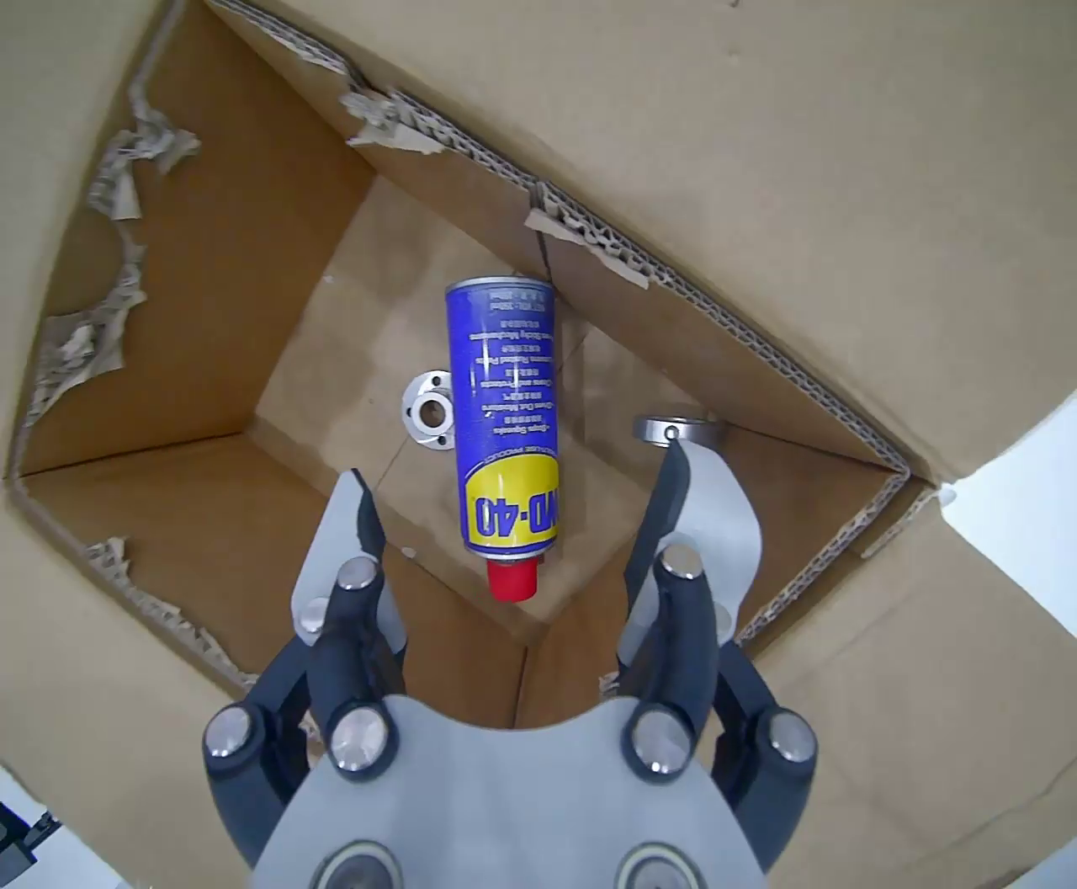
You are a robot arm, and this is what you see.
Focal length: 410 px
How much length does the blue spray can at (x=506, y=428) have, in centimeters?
It comes to about 19.7 centimeters.
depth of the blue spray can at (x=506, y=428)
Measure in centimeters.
23.2 centimeters from the camera.
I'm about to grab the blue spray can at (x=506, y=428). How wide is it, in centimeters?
6.2 centimeters, roughly.
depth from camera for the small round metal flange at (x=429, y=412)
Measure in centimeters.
It's 29.4 centimeters away.
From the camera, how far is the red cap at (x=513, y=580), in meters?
It's roughly 0.257 meters from the lens.
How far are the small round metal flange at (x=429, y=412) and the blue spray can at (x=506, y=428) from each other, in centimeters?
Approximately 8.7 centimeters.
